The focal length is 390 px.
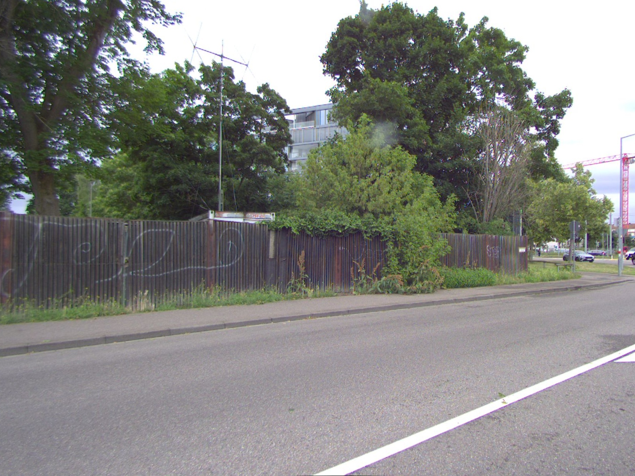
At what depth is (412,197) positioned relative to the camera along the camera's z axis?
14035 mm

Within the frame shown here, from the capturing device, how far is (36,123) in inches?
618

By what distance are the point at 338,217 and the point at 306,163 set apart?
15.3ft

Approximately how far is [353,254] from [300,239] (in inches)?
84.4

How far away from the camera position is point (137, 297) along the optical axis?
29.9ft

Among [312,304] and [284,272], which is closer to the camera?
[312,304]

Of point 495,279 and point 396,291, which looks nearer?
point 396,291

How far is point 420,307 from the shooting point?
32.2 feet

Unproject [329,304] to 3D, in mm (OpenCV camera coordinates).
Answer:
(312, 1572, 9646)

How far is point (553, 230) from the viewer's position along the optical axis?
38.6 meters

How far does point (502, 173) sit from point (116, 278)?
19144mm

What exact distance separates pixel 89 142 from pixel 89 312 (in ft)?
24.5

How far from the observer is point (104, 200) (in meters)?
41.9

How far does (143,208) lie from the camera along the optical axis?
100 feet

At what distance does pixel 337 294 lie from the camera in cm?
1109

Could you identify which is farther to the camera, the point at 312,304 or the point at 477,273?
the point at 477,273

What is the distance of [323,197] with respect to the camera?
17504 mm

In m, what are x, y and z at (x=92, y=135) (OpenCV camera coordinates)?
(-7.81, -3.43, 14.18)

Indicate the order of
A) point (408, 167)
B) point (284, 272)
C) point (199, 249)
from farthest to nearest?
point (408, 167), point (284, 272), point (199, 249)

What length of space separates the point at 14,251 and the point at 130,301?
232cm

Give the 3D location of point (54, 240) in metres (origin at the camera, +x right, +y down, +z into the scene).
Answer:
(-5.34, 0.05, 8.32)

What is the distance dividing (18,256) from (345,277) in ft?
26.8

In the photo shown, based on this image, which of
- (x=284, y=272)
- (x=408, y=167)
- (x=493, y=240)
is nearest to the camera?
(x=284, y=272)
